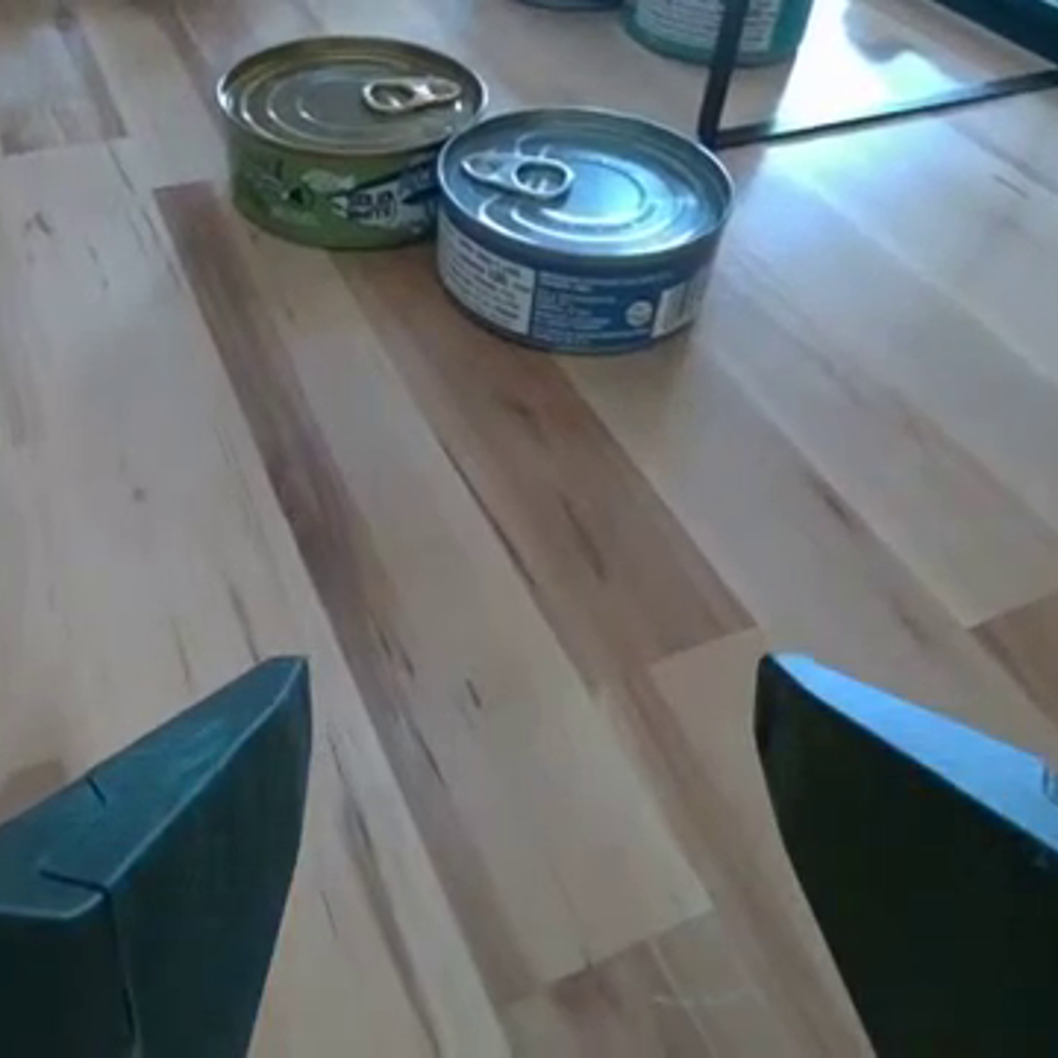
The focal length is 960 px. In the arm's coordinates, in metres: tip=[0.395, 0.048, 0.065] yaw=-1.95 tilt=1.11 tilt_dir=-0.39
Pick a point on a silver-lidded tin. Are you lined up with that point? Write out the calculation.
Silver-lidded tin: at (586, 192)
Going straight down, the gripper lands at: (511, 940)
Offset right in the image ≈ 0.026 m
Offset up in the image ≈ 0.199 m
Image right, in the arm's axes = (cos(yaw), sin(yaw)) = (cos(-1.95), sin(-1.95)) = (-0.370, -0.929)
Image up, in the arm's axes = (-sin(yaw), cos(yaw)) = (0.929, -0.370)
Move = offset right × image right + offset up × image up = 0.026 × (-0.370, -0.929) + 0.199 × (0.929, -0.370) = (0.175, -0.098) m
New position = tip + move = (0.395, 0.048) + (0.175, -0.098) = (0.570, -0.050) m
Length of the move = √(0.175² + (-0.098)²) = 0.201 m
Lined up (within 0.02 m)? 0.201 ≥ 0.02, so no
